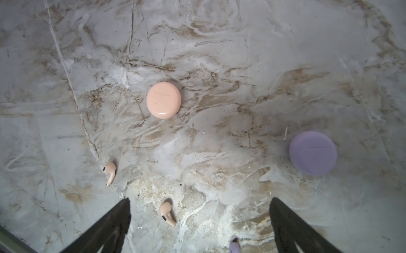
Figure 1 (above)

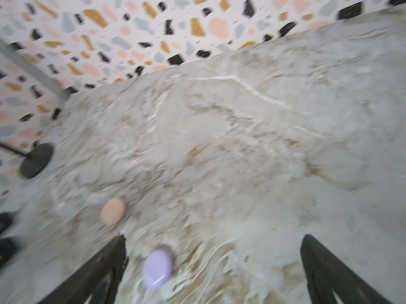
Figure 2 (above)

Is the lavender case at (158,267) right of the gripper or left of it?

Left

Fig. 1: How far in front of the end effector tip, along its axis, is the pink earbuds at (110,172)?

Approx. 3.8 inches

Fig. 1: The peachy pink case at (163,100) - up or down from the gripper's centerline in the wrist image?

Up

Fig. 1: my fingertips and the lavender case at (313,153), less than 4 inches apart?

Nope

